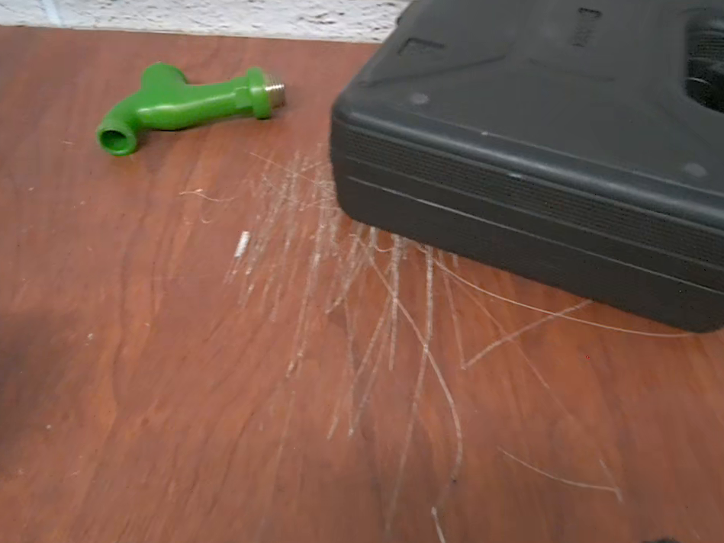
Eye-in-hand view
Between the black plastic case at pixel (559, 134) and the spot at pixel (405, 43), the one closer to the camera is the black plastic case at pixel (559, 134).
The camera is separated from the green pipe fitting at pixel (185, 105) by 30.3 cm.
The spot at pixel (96, 449) has a depth from the camera of 18.8 cm.
The distance between the lens and the spot at pixel (295, 298) is 22.8 cm.
The distance from the camera to the spot at pixel (426, 226) is 23.8 cm.
The Euclidean distance from the green pipe fitting at pixel (185, 105) to the black plastic case at pixel (559, 134) measures 21.0 cm.
From the lens, the spot at pixel (659, 268) is about 20.0 cm away.
